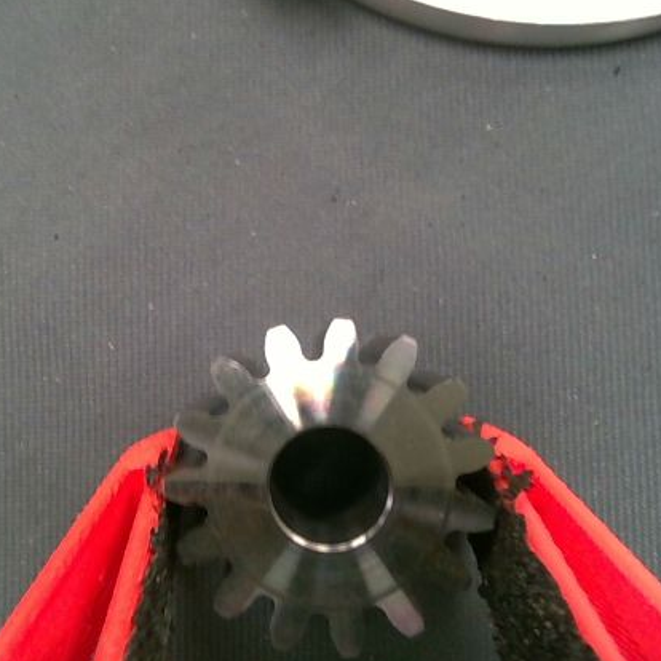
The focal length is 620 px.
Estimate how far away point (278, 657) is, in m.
0.09
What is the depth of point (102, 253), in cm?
10.2
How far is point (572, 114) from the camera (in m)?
0.10
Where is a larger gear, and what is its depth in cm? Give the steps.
Position in the image: (294, 500)
Edge pixels: (325, 337), (333, 639)
Apparent size = √((333 − 325)² + (639 − 337)²) = 302 px
Physical size ≈ 3.7 cm
Depth = focal length × physical size ÷ apparent size = 620 × 3.7 ÷ 302 = 7.6 cm
